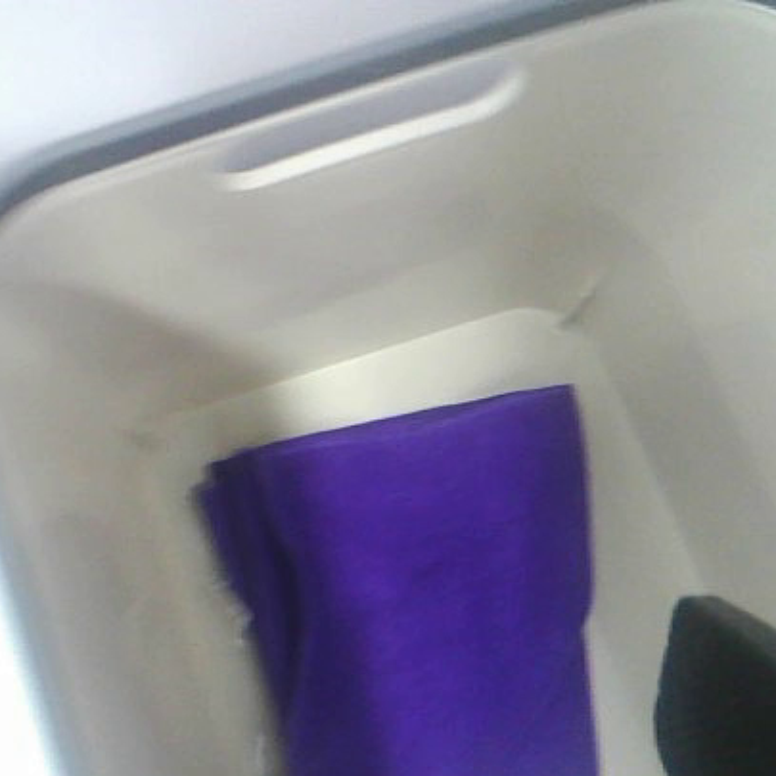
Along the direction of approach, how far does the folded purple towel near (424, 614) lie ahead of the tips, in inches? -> I'd say 9 in.
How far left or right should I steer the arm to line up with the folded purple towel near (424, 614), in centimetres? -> 6 cm to the right, roughly.
